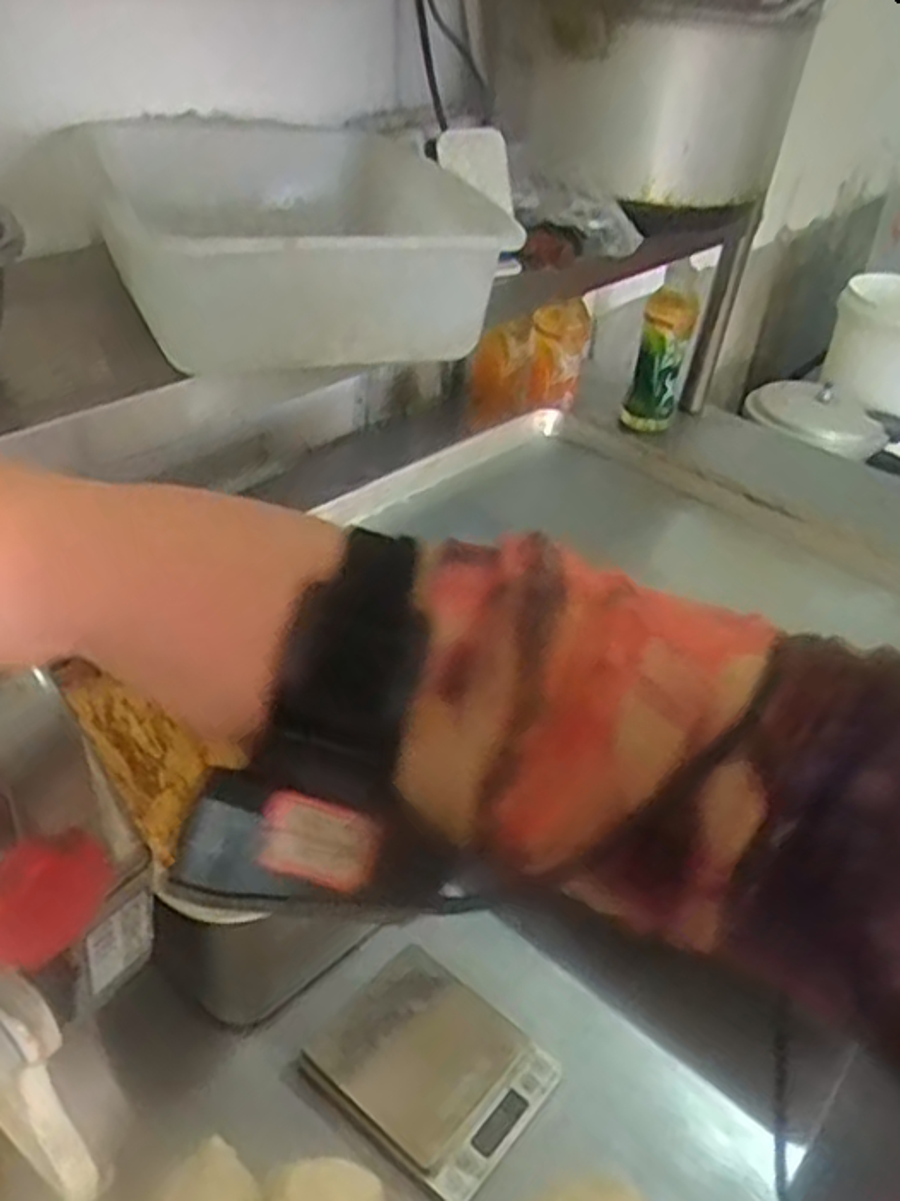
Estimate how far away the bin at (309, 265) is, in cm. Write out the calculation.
Opposite edges: (110, 254), (523, 229)
True size ≈ 32.1 cm
Size in the image = √((523 − 110)² + (254 − 229)²) = 414 px
Focal length ≈ 960 px
Distance from the camera = focal length × true size ÷ size in the image = 960 × 32.1 ÷ 414 = 74.4 cm
